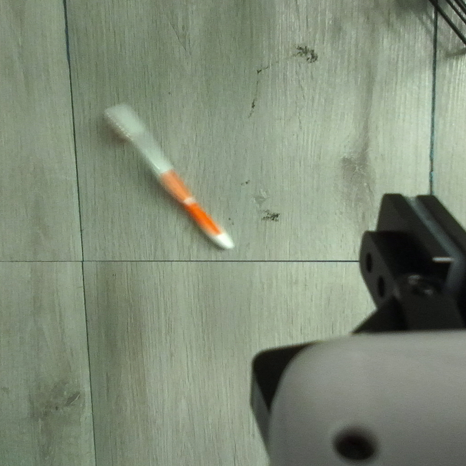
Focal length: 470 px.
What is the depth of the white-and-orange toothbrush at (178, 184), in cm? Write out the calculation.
Real span ≈ 16.4 cm
Edge pixels: (112, 106), (231, 248)
Span in the image = √((231 − 112)² + (248 − 106)²) = 185 px
Depth = focal length × real span ÷ span in the image = 470 × 16.4 ÷ 185 = 41.7 cm
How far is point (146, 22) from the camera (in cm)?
40.2
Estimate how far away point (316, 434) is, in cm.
6.8
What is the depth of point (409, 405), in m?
0.070
